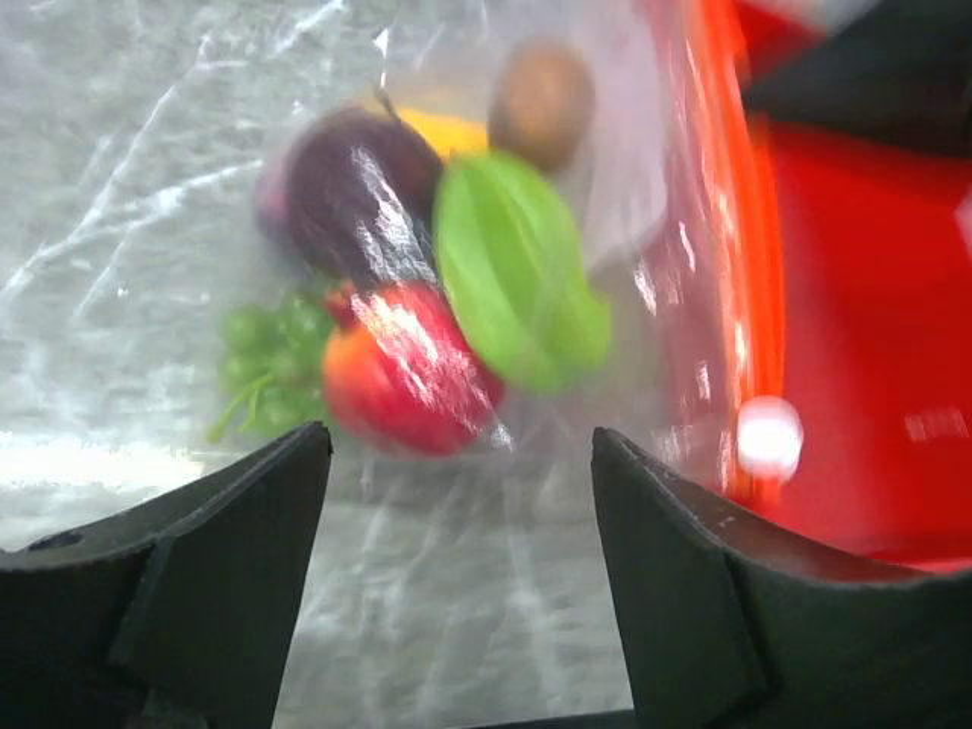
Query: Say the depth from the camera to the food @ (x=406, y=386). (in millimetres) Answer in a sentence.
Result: I'd estimate 217 mm.
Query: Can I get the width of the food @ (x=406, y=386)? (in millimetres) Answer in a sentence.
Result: I'd put it at 64 mm.
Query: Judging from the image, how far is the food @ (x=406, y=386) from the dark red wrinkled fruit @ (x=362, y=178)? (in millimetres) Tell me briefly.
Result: Roughly 81 mm.
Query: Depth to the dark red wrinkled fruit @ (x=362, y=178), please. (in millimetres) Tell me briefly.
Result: About 226 mm.
